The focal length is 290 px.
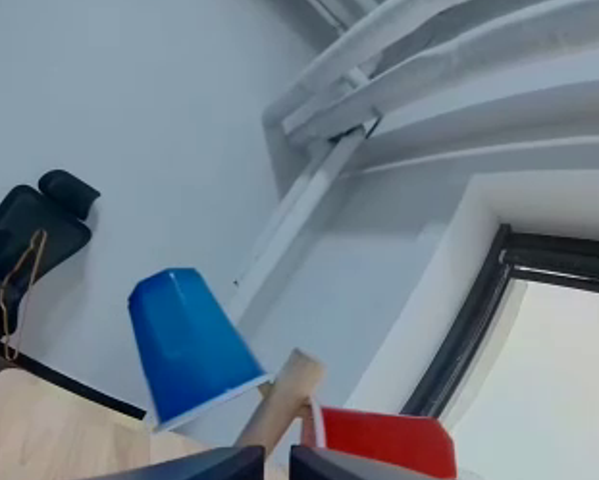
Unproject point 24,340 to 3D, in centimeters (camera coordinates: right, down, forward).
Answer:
(-144.5, 45.3, 109.0)

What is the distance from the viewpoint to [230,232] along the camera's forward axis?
163.9cm

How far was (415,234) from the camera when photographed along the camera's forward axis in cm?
95.5

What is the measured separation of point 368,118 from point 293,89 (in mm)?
402

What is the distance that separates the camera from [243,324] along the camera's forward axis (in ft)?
4.606

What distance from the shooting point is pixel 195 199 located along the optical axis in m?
1.546

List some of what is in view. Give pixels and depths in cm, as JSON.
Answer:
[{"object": "blue cup", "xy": [191, 347], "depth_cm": 12.2}]

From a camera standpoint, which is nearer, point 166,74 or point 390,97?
point 390,97

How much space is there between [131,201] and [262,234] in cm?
70.4

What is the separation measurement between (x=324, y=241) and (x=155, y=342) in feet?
4.237

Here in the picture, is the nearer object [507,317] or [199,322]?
[199,322]

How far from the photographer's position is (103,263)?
1.313m

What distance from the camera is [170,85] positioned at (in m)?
1.469

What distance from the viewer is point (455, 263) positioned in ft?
2.851

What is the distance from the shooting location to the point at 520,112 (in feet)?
2.730

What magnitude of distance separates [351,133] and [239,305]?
3.127ft

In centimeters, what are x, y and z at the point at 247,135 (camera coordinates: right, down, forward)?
(-29.3, -61.0, 168.5)

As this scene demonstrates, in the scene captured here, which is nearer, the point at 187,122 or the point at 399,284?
the point at 399,284
